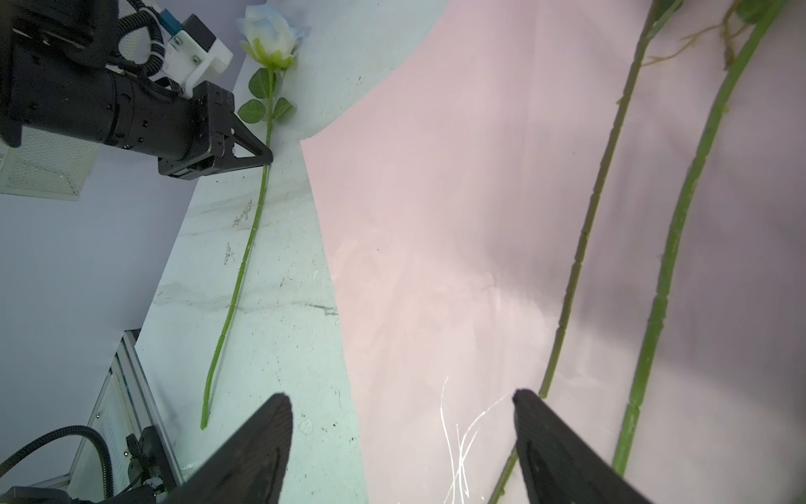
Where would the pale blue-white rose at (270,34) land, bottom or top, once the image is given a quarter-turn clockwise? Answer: top
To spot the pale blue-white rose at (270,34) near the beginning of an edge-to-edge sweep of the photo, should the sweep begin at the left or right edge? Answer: left
